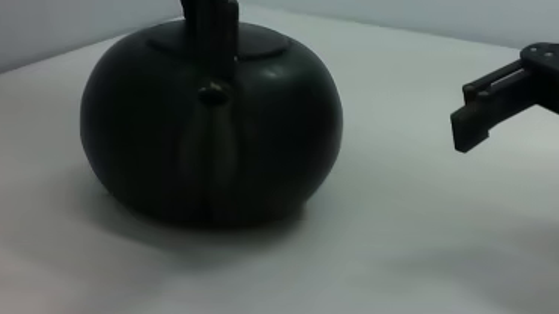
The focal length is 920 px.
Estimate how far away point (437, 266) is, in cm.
42.7
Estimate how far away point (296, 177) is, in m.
0.432
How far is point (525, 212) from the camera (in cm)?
49.2
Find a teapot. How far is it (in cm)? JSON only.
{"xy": [213, 113], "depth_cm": 40.6}
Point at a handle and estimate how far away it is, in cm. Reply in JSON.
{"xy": [209, 8], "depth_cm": 40.6}
